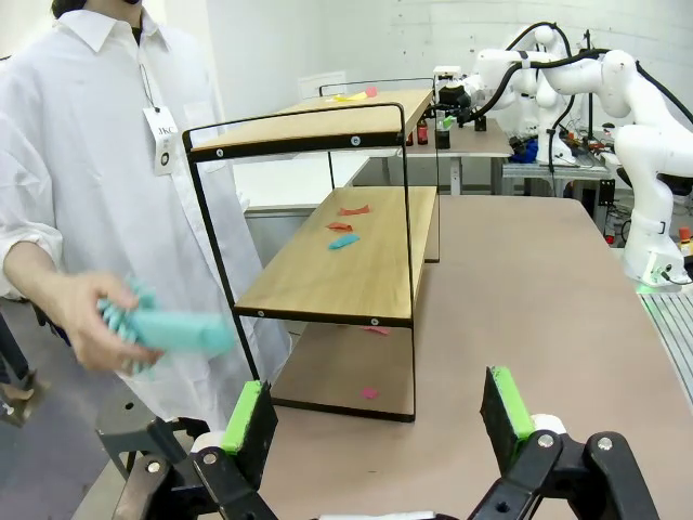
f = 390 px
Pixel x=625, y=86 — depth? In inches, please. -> about 29.3 inches
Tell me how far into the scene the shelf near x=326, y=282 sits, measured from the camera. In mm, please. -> about 450 millimeters
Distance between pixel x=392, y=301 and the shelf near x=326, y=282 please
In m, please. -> about 0.086 meters
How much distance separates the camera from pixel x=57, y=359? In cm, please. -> about 189.0 centimeters
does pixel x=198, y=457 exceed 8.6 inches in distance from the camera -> no
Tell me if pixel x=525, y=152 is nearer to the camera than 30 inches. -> no
